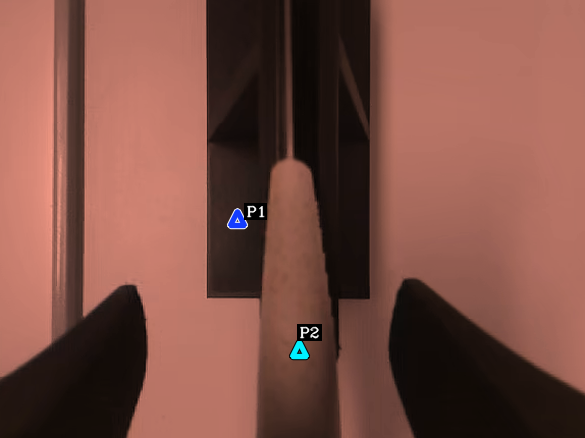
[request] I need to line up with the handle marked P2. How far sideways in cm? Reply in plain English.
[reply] That's 0.6 centimetres to the right.
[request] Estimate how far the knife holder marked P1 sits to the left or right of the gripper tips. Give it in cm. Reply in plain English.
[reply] Roughly 1.3 centimetres to the left.
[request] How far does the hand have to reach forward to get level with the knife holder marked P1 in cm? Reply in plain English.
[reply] 11.5 centimetres forward.
